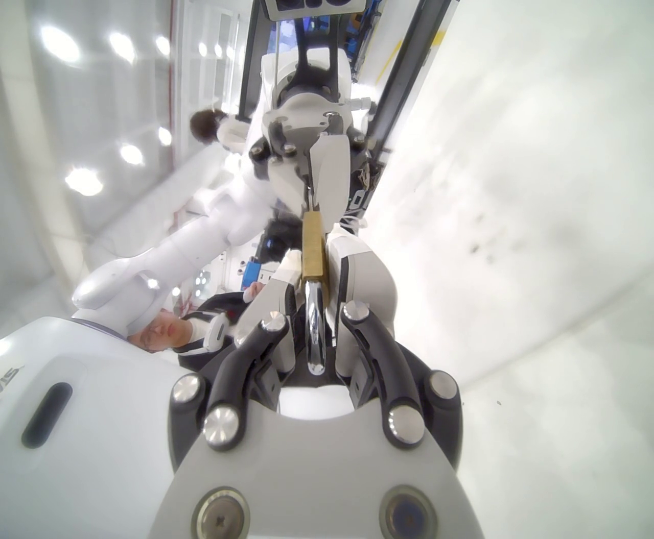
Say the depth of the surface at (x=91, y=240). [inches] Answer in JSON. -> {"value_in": 157.2}
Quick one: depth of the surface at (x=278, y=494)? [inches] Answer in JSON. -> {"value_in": 1.9}
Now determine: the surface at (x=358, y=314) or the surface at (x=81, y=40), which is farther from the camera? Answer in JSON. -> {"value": "surface at (x=81, y=40)"}
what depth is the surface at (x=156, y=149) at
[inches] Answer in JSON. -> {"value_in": 176.7}
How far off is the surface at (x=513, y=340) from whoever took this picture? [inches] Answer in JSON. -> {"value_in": 7.5}
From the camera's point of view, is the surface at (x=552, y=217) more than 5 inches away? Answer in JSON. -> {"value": true}
